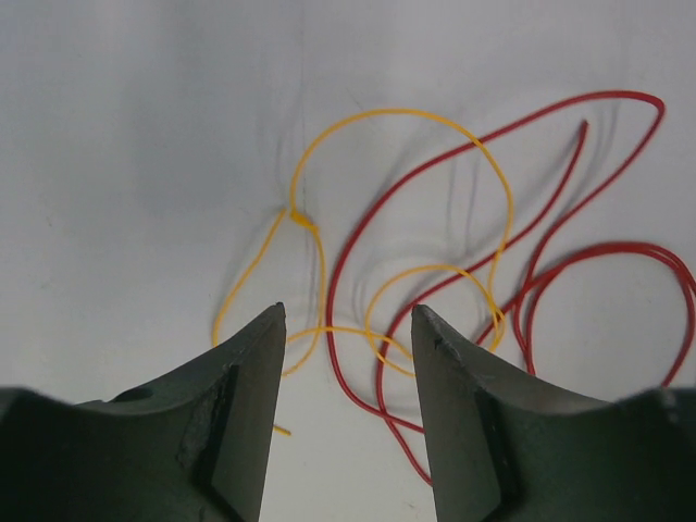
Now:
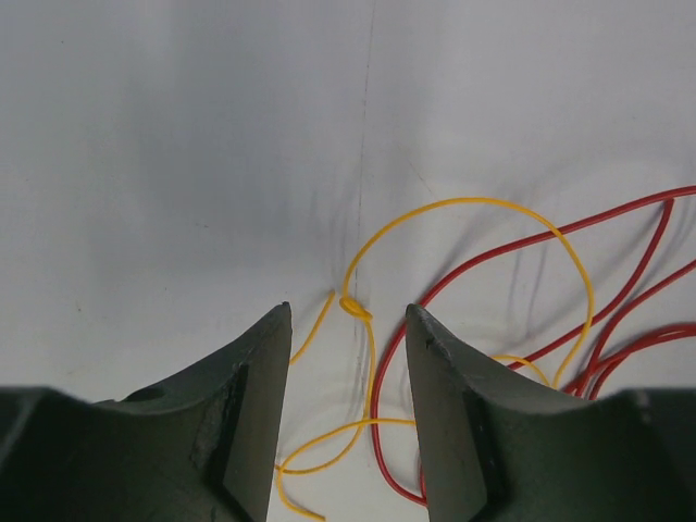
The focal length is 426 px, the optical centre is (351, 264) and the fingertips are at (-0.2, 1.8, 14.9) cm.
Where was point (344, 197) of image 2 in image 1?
[288, 119]
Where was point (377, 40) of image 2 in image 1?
out of view
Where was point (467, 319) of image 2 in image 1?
[410, 236]
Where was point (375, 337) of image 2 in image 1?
[325, 250]
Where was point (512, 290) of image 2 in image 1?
[449, 208]
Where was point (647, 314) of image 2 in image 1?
[576, 233]
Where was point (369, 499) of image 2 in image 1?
[330, 412]
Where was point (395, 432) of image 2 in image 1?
[350, 344]
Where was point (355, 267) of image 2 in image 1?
[302, 184]
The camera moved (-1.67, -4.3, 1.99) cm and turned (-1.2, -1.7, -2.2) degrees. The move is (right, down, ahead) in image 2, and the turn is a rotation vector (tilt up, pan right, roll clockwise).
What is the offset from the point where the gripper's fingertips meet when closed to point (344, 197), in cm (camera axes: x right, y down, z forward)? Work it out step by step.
Match in image 1: (288, 119)
Lens distortion: small
Without the rotation = (288, 119) rotated by (1.2, 1.7, 2.2) degrees = (306, 107)
Shift in y = 107 − 197 = -90 px
Pixels from centre = 107 − 264 = -157 px
Depth = (focal length × move down − pixels from centre × move ahead) / shift = (426 × (-4.3) − (-157) × 1.99) / (-90) = (-1831.8 − (-312.43)) / (-90) = -1519.37 / (-90) = 16.9 cm
Right of the camera = (x − centre x) × depth / focal length = (344 − 351) × 16.9 / 426 = -0.3 cm
Down from the camera = (y − centre y) × depth / focal length = (197 − 264) × 16.9 / 426 = -2.7 cm
Offset = (right, down, depth) − fingertips = (-0.3, -2.7, 16.9) − (-0.2, 1.8, 14.9) = (-0.1, -4.5, 2.0) cm
Would the fingertips close on that exact spot? no
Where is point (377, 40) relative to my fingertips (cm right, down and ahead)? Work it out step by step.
Match in image 1: out of view, so can't triangulate
Estimated depth ≈ 15.3 cm
Right of the camera = (x − centre x) × depth / focal length = (377 − 351) × 15.3 / 426 = 0.9 cm
Down from the camera = (y − centre y) × depth / focal length = (40 − 264) × 15.3 / 426 = -8.0 cm
Offset = (right, down, depth) − fingertips = (0.9, -8.0, 15.3) − (-0.2, 1.8, 14.9) = (1.1, -9.8, 0.4) cm
Would the fingertips close on that exact spot? no
